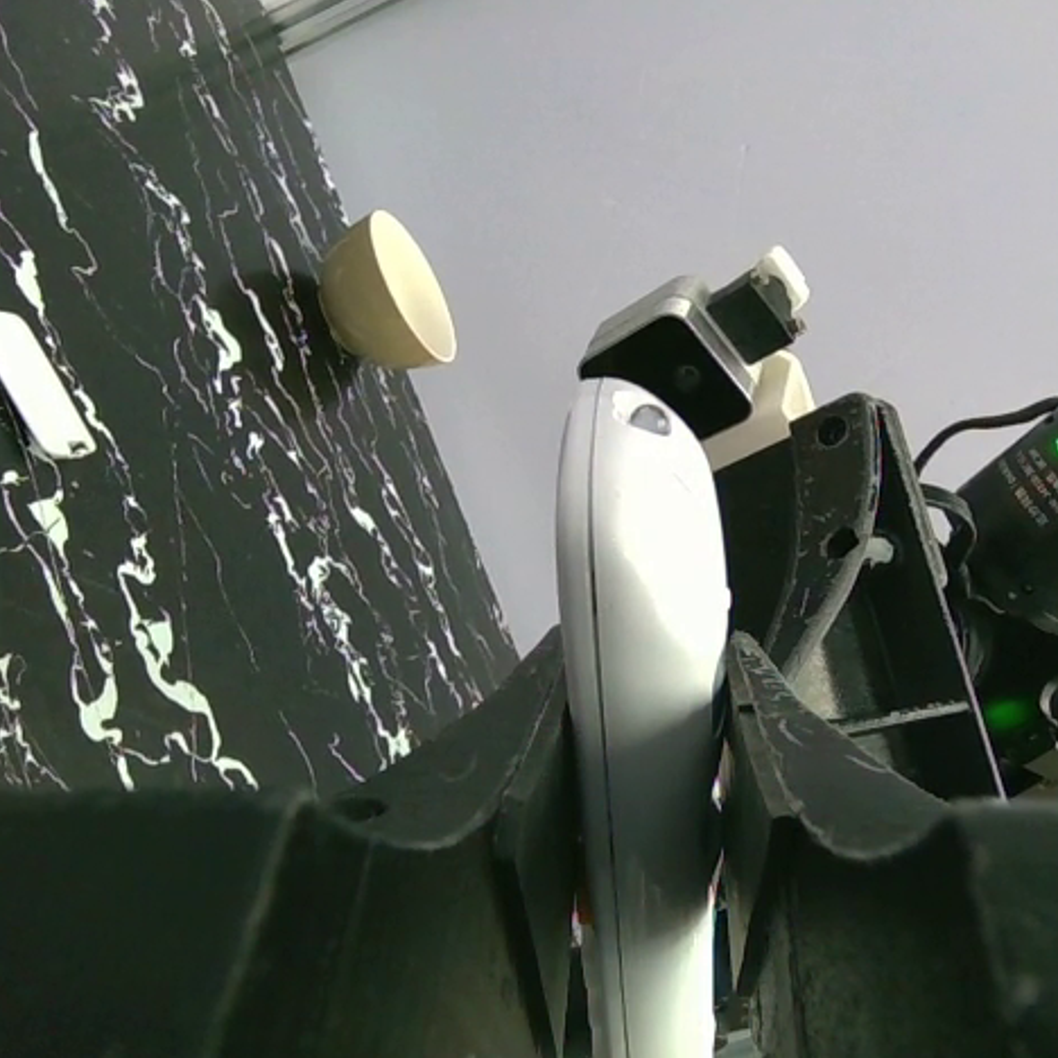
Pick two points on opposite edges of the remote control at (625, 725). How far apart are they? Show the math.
Real size ≈ 1.7 cm
Opposite edges: (573, 729), (713, 720)
Size in pixels = sqrt((713 - 573)^2 + (729 - 720)^2) = 140 px
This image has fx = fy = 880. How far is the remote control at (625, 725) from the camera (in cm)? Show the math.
Distance from the camera = focal length * real size / size in pixels = 880 * 1.7 / 140 = 10.7 cm
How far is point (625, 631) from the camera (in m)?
0.098
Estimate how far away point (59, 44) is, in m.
0.438
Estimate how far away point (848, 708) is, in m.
0.192
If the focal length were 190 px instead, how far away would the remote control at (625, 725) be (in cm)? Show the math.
Distance from the camera = focal length * real size / size in pixels = 190 * 1.7 / 140 = 2.3 cm
